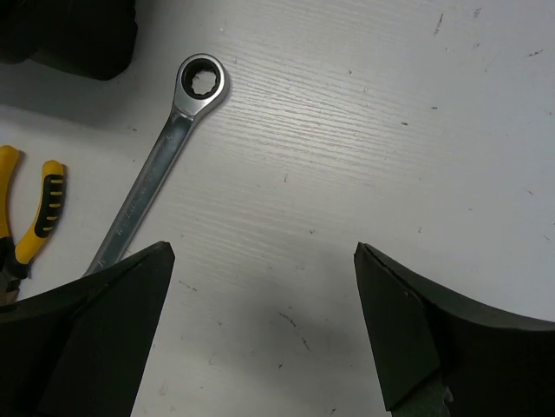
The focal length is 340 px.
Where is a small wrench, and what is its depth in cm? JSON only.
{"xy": [192, 106], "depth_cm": 24.0}
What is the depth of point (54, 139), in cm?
26.1
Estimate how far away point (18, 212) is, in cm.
26.9
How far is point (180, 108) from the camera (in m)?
0.242
